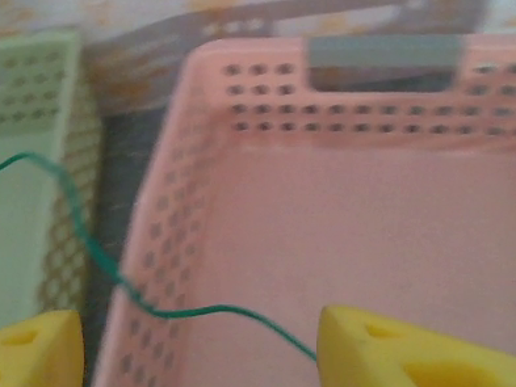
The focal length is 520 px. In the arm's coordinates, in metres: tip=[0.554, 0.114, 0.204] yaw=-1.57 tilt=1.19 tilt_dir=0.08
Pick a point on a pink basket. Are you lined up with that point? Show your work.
Pink basket: at (387, 110)
Spot straight below the gripper: below the image
Gap right in the image ≈ 0.089 m
Gap up in the image ≈ 0.179 m
Image right, in the arm's axes = (cos(yaw), sin(yaw)) = (cos(-1.57), sin(-1.57)) = (0.001, -1.000)
Image up, in the arm's axes = (-sin(yaw), cos(yaw)) = (1.000, 0.001)
Move = gap right × image right + gap up × image up = 0.089 × (0.001, -1.000) + 0.179 × (1.000, 0.001) = (0.179, -0.089) m
Target = tip + move = (0.554, 0.114) + (0.179, -0.089) = (0.733, 0.025) m
Distance to move = √(0.179² + (-0.089)²) = 0.200 m
Lined up (within 0.02 m)? 0.200 ≥ 0.02, so no
